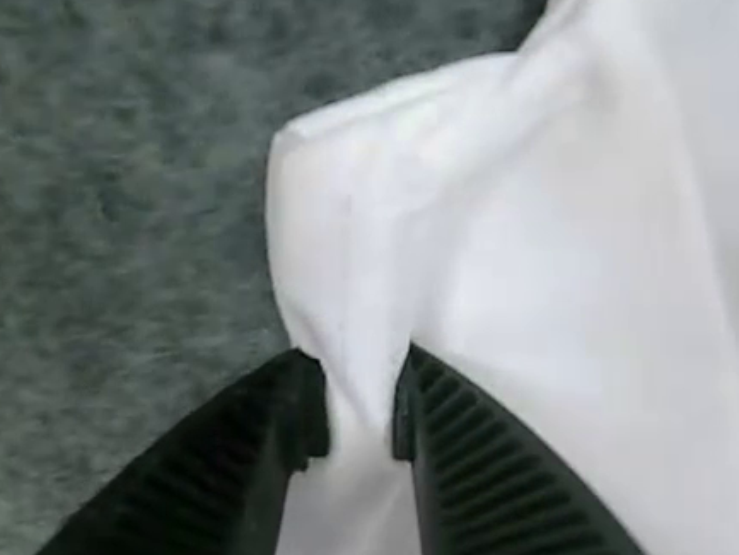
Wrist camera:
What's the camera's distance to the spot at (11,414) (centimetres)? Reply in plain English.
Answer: Relative to the camera, the spot at (11,414) sits at a depth of 13 centimeters.
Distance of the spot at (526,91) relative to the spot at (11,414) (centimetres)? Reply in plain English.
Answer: Measured in 3D, the distance from the spot at (11,414) to the spot at (526,91) is 10 centimeters.
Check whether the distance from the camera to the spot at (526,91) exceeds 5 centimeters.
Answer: Yes.
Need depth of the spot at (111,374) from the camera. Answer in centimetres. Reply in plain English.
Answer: From where the picture was taken, the spot at (111,374) is about 12 centimeters away.
